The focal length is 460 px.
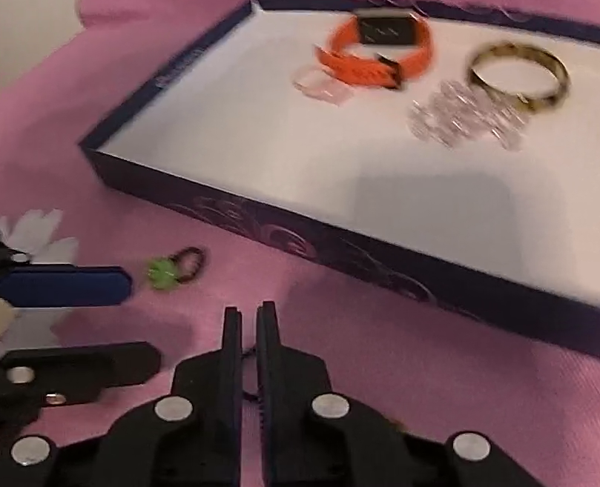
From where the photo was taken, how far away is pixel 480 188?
0.620 ft

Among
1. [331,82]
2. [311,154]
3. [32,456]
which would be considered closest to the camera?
[32,456]

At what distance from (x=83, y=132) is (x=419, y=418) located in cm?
29.3

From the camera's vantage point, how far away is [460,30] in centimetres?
24.9

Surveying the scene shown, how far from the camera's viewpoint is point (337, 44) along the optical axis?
269 millimetres

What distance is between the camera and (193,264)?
0.652ft

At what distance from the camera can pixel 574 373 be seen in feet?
0.43

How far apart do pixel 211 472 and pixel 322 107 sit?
215 millimetres

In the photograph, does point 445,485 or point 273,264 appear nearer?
point 445,485

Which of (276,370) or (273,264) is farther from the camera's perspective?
(273,264)

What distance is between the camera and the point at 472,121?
20.5 centimetres

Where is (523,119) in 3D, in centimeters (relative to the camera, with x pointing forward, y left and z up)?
(20.6, -11.6, 6.0)

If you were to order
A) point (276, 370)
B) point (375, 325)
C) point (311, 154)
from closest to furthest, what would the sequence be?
point (276, 370)
point (375, 325)
point (311, 154)

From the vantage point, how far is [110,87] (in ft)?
1.12

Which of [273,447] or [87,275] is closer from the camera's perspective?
[273,447]

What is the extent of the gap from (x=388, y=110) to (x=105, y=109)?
0.22 meters

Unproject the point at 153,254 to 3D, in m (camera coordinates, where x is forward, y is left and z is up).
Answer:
(0.209, 0.069, -0.006)

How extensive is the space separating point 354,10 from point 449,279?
0.22m

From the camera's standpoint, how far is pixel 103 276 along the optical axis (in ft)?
0.57

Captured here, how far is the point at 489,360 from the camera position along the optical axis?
14.4 centimetres

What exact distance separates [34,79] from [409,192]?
424mm

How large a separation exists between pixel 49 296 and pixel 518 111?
0.24 m

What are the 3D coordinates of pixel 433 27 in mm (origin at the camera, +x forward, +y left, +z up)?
(257, -88, 134)
